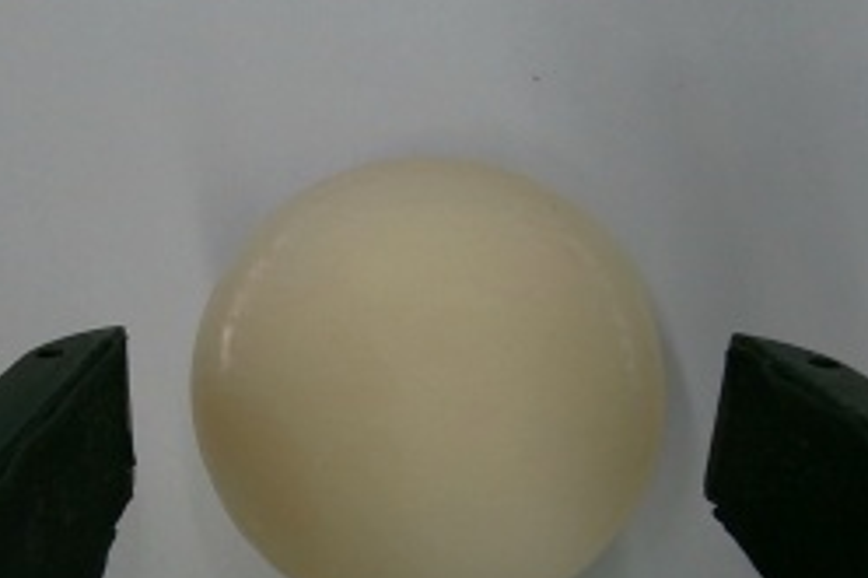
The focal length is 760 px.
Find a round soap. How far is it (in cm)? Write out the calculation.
Location: (428, 383)
Opposite edges: (194, 392), (666, 392)
Apparent size = 666 - 194 = 472 px
Physical size ~ 6.4 cm
Depth = focal length * physical size / apparent size = 760 * 6.4 / 472 = 10.3 cm
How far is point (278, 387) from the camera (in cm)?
10.1
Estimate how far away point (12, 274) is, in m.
0.141
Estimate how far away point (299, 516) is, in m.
0.101
